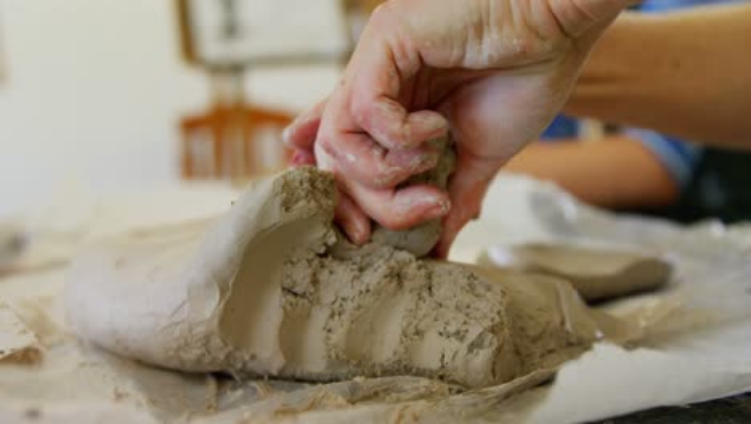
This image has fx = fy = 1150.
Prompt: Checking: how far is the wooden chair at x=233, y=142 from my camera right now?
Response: 384.0cm

